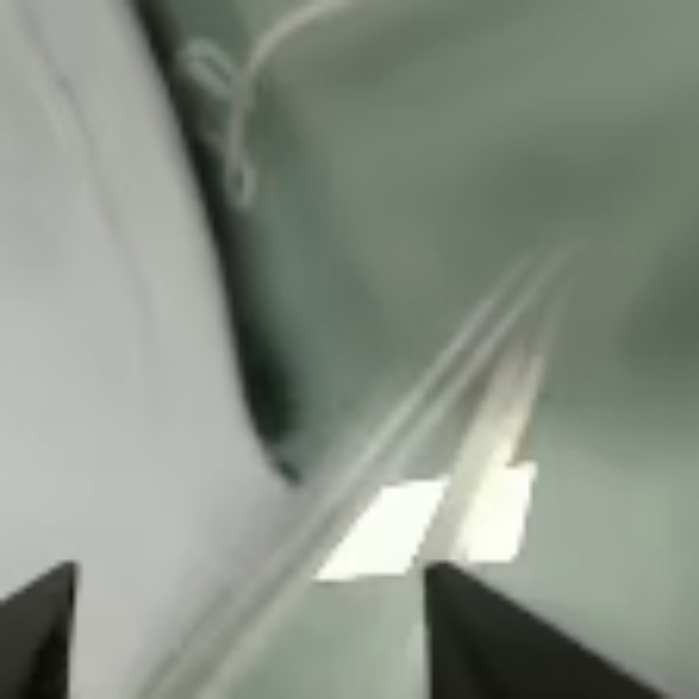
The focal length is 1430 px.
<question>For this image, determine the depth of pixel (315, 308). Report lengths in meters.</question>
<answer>I'd estimate 0.195 meters.</answer>
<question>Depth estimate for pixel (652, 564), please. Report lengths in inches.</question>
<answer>That's 7.7 inches.</answer>
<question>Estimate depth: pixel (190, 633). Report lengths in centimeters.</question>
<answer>Its depth is about 25.7 centimeters.</answer>
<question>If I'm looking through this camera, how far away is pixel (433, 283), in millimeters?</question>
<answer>Roughly 183 millimeters from the viewpoint.</answer>
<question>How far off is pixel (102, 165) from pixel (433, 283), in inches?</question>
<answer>They're about 2.0 inches apart.</answer>
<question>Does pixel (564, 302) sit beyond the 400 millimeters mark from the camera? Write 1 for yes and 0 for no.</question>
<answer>0</answer>
